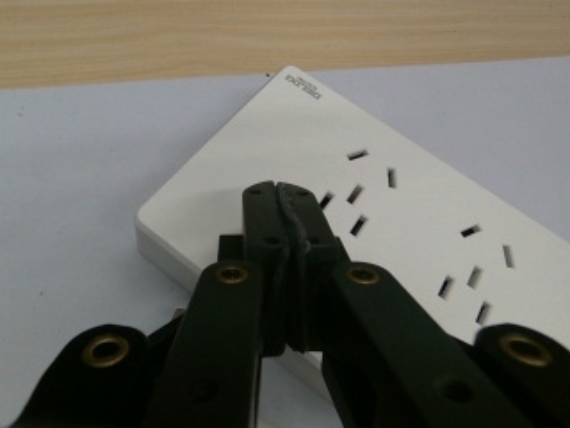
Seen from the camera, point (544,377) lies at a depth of 5.7cm.
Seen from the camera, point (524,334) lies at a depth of 6.5cm.
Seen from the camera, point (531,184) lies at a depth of 18.1cm.
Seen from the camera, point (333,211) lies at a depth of 12.3cm.
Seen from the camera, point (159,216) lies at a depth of 11.0cm.
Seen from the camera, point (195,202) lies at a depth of 11.4cm.
